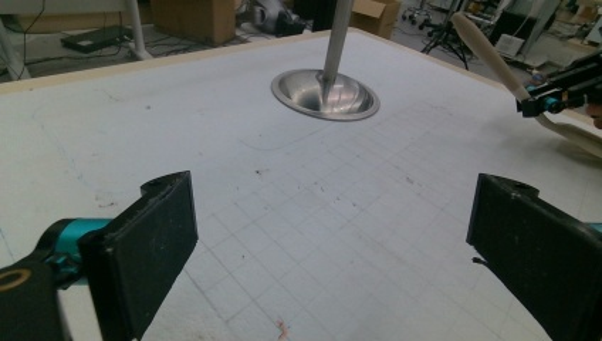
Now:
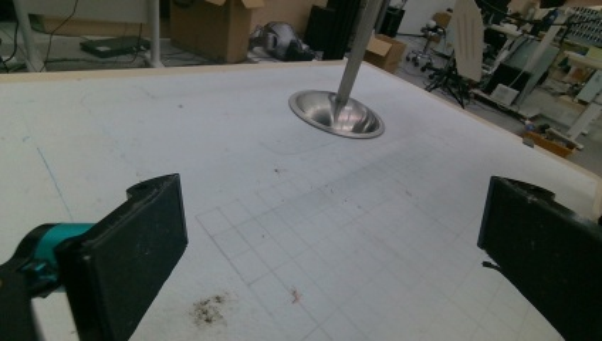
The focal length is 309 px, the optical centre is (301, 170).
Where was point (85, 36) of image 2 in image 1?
[66, 31]
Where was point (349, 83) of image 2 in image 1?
[336, 57]
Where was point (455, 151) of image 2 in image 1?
[459, 122]
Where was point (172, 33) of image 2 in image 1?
[154, 18]
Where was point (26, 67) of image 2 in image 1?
[8, 72]
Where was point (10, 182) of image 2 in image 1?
out of view
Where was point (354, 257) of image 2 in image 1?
[350, 270]
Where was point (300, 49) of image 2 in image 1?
[289, 20]
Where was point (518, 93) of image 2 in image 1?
[524, 41]
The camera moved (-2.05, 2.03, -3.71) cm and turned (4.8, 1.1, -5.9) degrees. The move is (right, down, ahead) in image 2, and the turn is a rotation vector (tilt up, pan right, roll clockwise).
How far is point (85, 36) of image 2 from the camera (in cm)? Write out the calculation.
Same point in image 1: (66, 31)
Lens distortion: small
Corrected for the turn = (66, 31) rotated by (-4.8, -1.1, 5.9) degrees = (79, 36)
Parallax in x = 79 - 85 = -6 px, too small to triangulate
Estimated depth ~ 200.9 cm
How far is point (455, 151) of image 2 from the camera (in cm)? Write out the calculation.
Same point in image 1: (459, 122)
Lens distortion: small
Corrected for the turn = (459, 122) rotated by (-4.8, -1.1, 5.9) degrees = (453, 164)
Parallax in y = 164 - 151 = 13 px
Pixels from centre = 164 - 170 = -6 px
Depth = (focal length * move down - pixels from centre * move ahead) / parallax = (309 * 2.03 - (-6) * (-3.71)) / 13 = (627.27 - 22.26) / 13 = 605.01 / 13 = 46.5 cm
